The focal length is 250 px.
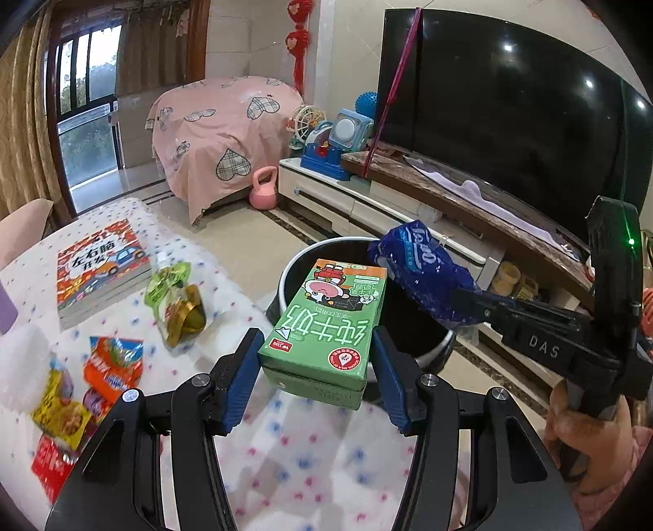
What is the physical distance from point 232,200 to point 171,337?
4.485ft

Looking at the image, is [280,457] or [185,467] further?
[280,457]

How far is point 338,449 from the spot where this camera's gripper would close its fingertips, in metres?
0.116

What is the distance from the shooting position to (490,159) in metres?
0.702

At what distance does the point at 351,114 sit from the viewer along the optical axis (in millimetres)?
1076

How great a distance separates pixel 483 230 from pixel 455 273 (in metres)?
0.686

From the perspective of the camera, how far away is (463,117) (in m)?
0.720

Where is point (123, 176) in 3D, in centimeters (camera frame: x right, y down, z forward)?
(-233.1, -111.9, 227.5)

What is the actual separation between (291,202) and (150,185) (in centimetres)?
153.0

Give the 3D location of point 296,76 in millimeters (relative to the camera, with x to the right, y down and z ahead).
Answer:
(-115, -1220, 1263)

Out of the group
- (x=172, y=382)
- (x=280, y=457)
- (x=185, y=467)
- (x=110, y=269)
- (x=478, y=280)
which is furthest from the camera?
(x=478, y=280)

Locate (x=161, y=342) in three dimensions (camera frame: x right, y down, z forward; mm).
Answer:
(-162, 79, 225)

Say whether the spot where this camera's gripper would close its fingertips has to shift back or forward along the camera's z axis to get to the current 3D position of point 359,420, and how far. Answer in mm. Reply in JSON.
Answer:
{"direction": "forward", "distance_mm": 52}

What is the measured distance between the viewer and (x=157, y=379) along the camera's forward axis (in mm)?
192

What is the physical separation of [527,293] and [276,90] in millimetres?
1684

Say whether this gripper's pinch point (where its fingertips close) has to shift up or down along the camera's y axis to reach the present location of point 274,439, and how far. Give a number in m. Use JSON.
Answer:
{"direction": "down", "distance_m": 0.102}

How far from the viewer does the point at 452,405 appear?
6.2 centimetres

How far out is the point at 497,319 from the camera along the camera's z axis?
0.423 ft

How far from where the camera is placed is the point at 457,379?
68.9 centimetres

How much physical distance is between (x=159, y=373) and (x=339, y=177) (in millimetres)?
1077

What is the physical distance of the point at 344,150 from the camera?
43.06 inches

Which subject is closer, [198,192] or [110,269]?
[110,269]

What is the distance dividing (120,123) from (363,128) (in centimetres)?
311.1

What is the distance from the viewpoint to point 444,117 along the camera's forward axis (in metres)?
0.781

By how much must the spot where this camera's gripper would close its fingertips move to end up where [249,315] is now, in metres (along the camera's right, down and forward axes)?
(-0.070, 0.017, 0.132)

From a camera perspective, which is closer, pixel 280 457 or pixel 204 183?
pixel 280 457

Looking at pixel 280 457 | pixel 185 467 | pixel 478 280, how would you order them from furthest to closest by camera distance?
pixel 478 280 > pixel 280 457 > pixel 185 467
